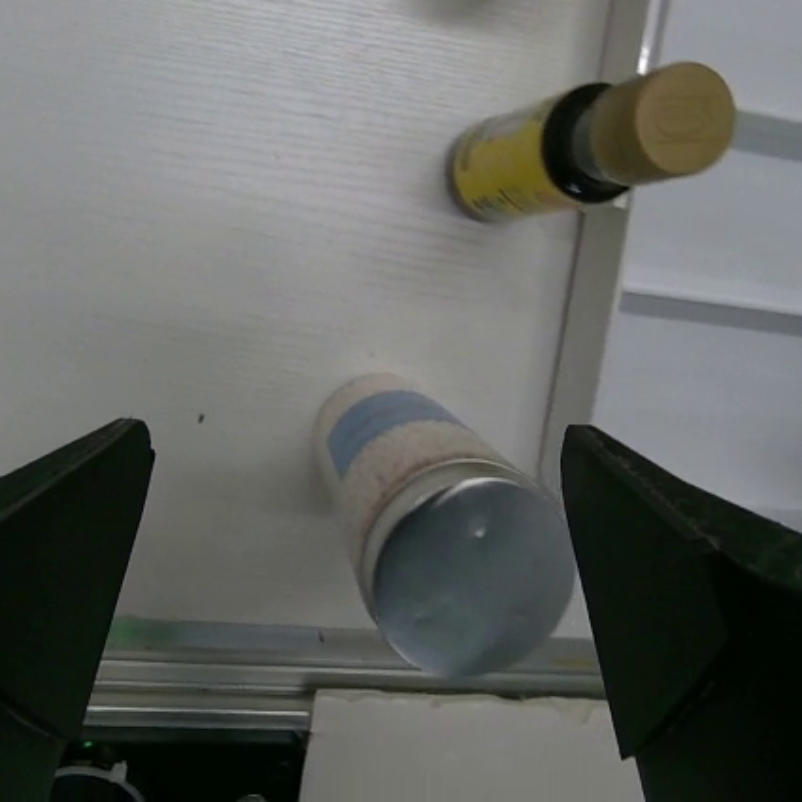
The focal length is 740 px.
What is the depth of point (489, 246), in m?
0.334
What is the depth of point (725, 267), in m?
0.349
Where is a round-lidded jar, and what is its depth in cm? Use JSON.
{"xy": [457, 542], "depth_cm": 19.1}
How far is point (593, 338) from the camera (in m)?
0.315
